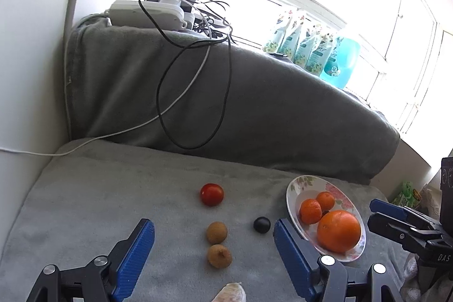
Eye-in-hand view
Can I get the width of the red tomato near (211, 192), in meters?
0.032
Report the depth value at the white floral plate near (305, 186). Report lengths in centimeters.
32.6
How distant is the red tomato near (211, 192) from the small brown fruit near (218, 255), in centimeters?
9.0
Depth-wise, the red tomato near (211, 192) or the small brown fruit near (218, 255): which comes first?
small brown fruit
